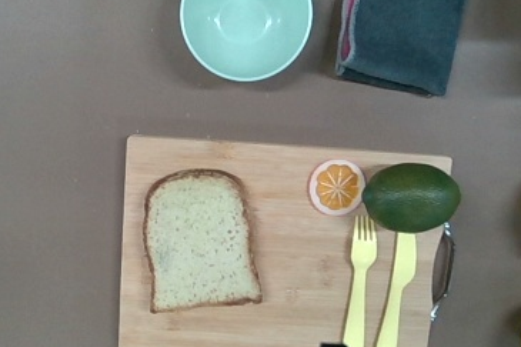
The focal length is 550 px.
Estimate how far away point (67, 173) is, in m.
0.580
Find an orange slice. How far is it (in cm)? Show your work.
Pixel: (339, 182)
Endpoints: (336, 160), (336, 214)
Apparent size = 214 − 160 = 54 px
Physical size ≈ 5.6 cm
Depth = focal length × physical size ÷ apparent size = 550 × 5.6 ÷ 54 = 57.0 cm
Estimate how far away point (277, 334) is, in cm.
58.9
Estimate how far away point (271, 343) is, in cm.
59.0
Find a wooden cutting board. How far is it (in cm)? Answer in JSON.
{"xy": [300, 244], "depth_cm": 57.2}
